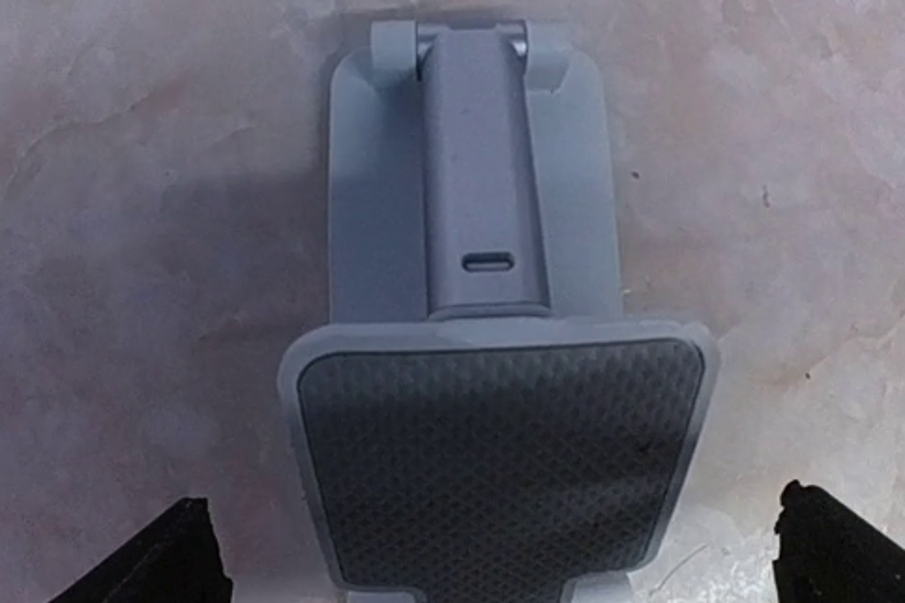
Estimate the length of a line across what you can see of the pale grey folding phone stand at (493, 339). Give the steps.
Real span ≈ 5.8 cm
Edges: (300, 339), (709, 339)
Apparent span = 709 − 300 = 409 px
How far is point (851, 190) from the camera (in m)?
0.170
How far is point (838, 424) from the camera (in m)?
0.156
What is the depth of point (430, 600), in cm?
11.9
